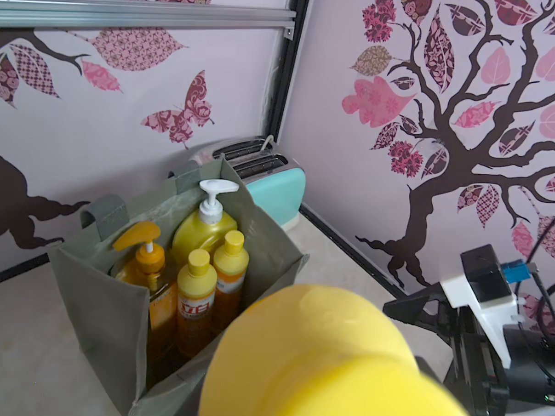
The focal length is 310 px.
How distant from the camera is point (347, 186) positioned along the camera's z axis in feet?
2.833

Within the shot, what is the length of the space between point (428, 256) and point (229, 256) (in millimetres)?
537

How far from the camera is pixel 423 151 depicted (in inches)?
26.47

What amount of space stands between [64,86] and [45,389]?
44.6cm

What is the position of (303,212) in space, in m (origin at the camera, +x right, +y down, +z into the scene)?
(0.085, 0.012, 0.942)

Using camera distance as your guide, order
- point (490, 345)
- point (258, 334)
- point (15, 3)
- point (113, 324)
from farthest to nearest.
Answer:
point (15, 3) > point (113, 324) > point (490, 345) > point (258, 334)

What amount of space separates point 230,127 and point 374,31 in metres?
0.440

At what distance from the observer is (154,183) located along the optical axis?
81.5 cm

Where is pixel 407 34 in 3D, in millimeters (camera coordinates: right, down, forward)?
(273, -339, 614)

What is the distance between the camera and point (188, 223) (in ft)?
1.676

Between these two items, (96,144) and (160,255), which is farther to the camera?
(96,144)

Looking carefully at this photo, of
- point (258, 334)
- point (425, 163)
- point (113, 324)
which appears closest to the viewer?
point (258, 334)

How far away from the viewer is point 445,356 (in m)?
0.676

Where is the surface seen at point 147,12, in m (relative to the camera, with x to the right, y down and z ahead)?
(-0.216, -0.311, 0.547)

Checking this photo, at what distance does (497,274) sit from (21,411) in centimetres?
63.4

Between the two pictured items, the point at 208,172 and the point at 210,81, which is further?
the point at 210,81

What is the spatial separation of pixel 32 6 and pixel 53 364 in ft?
1.611

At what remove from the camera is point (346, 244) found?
35.70 inches

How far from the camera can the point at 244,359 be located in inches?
2.66

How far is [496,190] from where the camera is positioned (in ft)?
1.934

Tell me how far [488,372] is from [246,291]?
0.383 m

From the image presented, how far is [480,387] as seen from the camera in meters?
0.238
